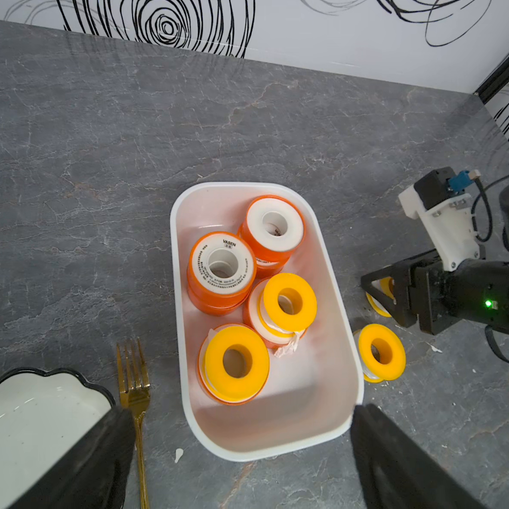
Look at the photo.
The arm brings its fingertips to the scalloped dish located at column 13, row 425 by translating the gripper 18.6 cm to the left, 13.5 cm down and 8.8 cm forward.
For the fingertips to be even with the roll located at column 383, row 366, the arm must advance 16.8 cm.
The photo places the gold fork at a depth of 27.5 cm.
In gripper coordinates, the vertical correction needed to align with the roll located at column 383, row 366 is 15.9 cm down.
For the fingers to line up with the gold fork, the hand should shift 10.3 cm to the left.
